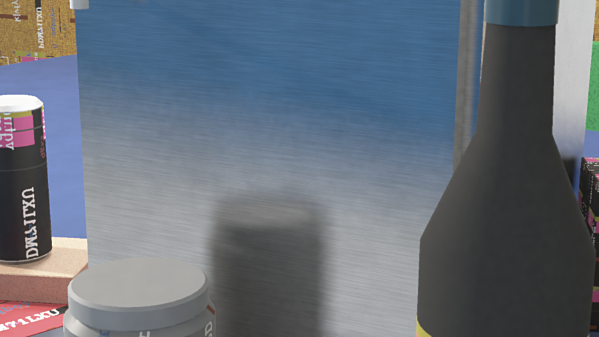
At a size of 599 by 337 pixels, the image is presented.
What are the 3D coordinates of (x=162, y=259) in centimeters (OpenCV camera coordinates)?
(-8.4, 5.6, 60.8)

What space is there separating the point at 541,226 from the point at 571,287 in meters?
0.03

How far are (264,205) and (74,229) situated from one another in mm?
464

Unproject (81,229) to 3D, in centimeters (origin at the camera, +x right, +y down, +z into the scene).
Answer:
(-22.6, 6.3, 102.8)

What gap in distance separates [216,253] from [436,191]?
15.9 cm

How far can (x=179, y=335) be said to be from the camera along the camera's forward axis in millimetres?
548

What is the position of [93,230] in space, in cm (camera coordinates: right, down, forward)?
(-14.2, 4.3, 68.5)

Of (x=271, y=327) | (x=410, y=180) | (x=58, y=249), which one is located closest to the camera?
(x=410, y=180)

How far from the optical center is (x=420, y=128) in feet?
1.82

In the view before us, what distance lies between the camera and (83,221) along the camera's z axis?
105.1 centimetres

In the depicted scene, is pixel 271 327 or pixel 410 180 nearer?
pixel 410 180

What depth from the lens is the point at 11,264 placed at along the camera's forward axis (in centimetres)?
82.1

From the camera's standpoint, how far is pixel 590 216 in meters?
0.79

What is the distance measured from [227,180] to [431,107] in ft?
0.48

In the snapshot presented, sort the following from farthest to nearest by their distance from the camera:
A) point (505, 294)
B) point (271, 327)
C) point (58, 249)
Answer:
point (58, 249), point (271, 327), point (505, 294)

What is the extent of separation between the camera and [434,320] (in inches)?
16.80

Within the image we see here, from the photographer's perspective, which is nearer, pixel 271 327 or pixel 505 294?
pixel 505 294

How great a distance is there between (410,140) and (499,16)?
0.549 ft

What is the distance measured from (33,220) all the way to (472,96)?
418mm

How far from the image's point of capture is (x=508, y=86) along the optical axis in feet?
1.33

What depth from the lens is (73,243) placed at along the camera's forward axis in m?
0.87

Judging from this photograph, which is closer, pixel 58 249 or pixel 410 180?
pixel 410 180

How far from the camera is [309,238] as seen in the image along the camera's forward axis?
0.61 meters
